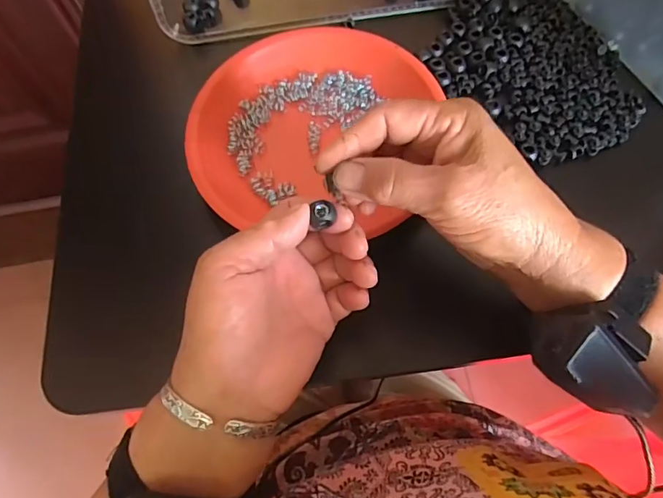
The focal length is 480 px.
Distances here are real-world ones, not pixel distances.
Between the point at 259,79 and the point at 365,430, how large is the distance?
0.952ft

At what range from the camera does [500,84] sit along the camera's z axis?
39.4cm

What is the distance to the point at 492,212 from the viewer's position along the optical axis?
225mm

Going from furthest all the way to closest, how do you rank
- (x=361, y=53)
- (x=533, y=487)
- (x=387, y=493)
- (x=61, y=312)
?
(x=361, y=53) > (x=61, y=312) > (x=387, y=493) > (x=533, y=487)

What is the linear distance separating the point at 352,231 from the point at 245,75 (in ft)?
0.683

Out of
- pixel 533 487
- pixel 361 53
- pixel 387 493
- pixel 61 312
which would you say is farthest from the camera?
pixel 361 53

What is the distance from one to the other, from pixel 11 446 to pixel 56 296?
127.5 centimetres

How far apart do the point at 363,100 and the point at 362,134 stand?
16.2 centimetres

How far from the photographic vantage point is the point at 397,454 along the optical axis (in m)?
0.292

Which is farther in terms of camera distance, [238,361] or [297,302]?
[297,302]

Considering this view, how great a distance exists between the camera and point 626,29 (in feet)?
1.308

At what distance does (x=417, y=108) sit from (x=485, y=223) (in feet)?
0.217

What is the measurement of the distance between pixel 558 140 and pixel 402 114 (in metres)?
0.191

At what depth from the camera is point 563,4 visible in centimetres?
42.5

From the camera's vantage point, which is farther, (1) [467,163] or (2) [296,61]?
(2) [296,61]

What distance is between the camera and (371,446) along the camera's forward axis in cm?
34.8

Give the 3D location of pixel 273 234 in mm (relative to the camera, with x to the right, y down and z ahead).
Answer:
(-29, -7, 243)

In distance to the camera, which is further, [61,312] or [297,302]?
[61,312]

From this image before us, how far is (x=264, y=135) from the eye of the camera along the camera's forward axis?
38.7 cm

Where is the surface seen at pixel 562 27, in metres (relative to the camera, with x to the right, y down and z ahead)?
(0.197, -0.188, 0.412)

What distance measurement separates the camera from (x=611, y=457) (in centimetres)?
64.9

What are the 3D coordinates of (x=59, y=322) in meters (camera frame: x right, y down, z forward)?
(-0.197, 0.053, 0.348)

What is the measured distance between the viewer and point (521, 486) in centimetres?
21.7
